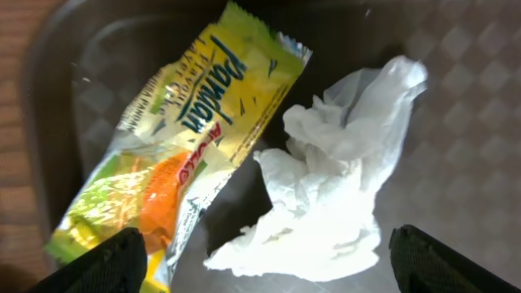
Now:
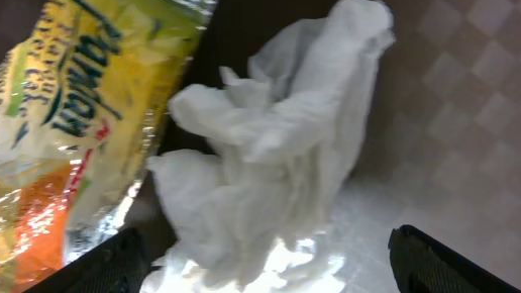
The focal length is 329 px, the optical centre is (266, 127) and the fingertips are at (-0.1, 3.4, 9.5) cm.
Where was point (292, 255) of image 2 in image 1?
[344, 234]
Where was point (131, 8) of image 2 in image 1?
[254, 50]
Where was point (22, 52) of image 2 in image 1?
[172, 70]
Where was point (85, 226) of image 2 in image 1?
[196, 197]
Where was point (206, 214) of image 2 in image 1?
[296, 192]
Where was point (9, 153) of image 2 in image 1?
[149, 138]
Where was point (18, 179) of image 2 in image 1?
[156, 157]
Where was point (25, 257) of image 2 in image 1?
[145, 216]
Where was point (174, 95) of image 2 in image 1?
[282, 110]
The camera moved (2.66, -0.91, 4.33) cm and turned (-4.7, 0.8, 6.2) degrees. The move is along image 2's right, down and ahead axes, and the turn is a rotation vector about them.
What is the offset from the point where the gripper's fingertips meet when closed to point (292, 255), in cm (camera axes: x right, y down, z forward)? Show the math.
In image 1: (344, 234)
Lens distortion: small
Without the rotation = (344, 234) rotated by (4.7, -0.8, -6.2) degrees = (347, 196)
Shift in y = 196 - 255 = -59 px
Pixels from centre = 196 - 127 = 69 px
Depth = (focal length * move down - pixels from centre * move ahead) / shift = (329 * (-0.91) - 69 * 4.33) / (-59) = (-299.39 - 298.77) / (-59) = -598.16 / (-59) = 10.1 cm
Right of the camera = (x - centre x) * depth / focal length = (292 - 266) * 10.1 / 329 = 0.8 cm
Down from the camera = (y - centre y) * depth / focal length = (255 - 127) * 10.1 / 329 = 3.9 cm
Offset = (right, down, depth) - fingertips = (0.8, 3.9, 10.1) - (-0.1, 3.4, 9.5) = (0.9, 0.5, 0.6) cm
If I closed now, would that point be between the fingertips? yes
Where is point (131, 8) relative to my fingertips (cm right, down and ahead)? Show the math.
In image 1: (254, 50)
Lens distortion: small
Without the rotation = (254, 50) rotated by (4.7, -0.8, -6.2) degrees = (239, 23)
Shift in x = 239 - 131 = 108 px
Pixels from centre = 239 - 266 = -27 px
Depth = (focal length * move right - pixels from centre * move ahead) / shift = (329 * 2.66 - (-27) * 4.33) / 108 = (875.14 - (-116.91)) / 108 = 992.05 / 108 = 9.2 cm
Right of the camera = (x - centre x) * depth / focal length = (131 - 266) * 9.2 / 329 = -3.8 cm
Down from the camera = (y - centre y) * depth / focal length = (8 - 127) * 9.2 / 329 = -3.3 cm
Offset = (right, down, depth) - fingertips = (-3.8, -3.3, 9.2) - (-0.1, 3.4, 9.5) = (-3.7, -6.7, -0.3) cm
If I closed now, would that point be between the fingertips? no
